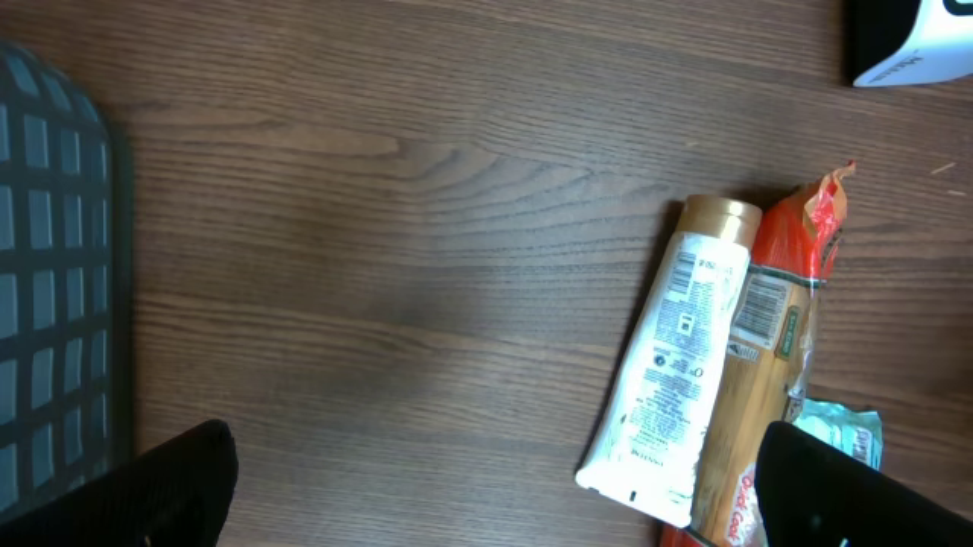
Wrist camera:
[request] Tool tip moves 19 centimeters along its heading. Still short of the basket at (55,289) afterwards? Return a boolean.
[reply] False
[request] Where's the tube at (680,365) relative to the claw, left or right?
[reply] Hmm, right.
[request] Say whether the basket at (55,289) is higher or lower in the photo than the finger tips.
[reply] In the photo, the basket at (55,289) appears higher than the finger tips.
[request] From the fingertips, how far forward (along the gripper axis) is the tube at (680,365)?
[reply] That'd be 0.188 meters.
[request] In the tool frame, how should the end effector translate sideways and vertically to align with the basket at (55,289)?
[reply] Move 0.204 meters left and 0.035 meters down.
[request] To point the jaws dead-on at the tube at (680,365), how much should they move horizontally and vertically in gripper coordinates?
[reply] It's 0.123 meters right and 0.119 meters down.
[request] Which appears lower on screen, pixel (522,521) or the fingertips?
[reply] In the image, pixel (522,521) appears lower than the fingertips.
